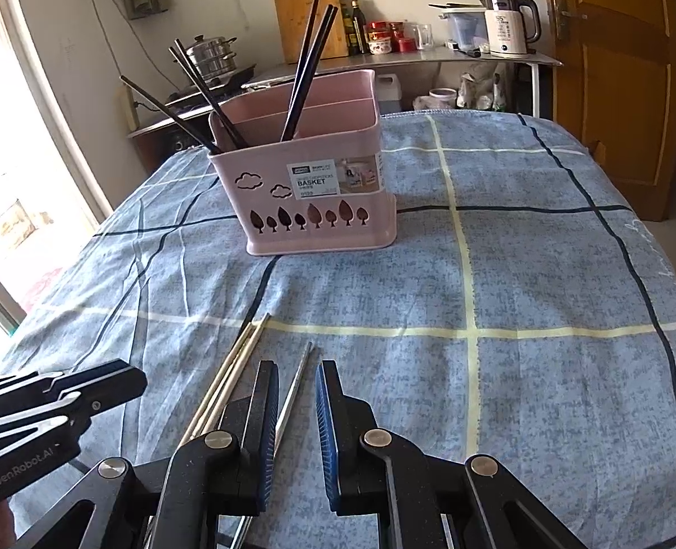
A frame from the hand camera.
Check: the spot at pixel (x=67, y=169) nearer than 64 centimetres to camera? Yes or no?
no
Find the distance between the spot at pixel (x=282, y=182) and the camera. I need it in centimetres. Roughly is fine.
28 centimetres
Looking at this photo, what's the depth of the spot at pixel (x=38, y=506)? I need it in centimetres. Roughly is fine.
15 centimetres
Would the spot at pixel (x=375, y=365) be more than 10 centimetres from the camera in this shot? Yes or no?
yes
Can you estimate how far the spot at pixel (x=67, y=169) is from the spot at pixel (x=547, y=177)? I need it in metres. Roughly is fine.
1.64 metres
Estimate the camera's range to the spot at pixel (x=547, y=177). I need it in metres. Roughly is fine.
0.35 metres
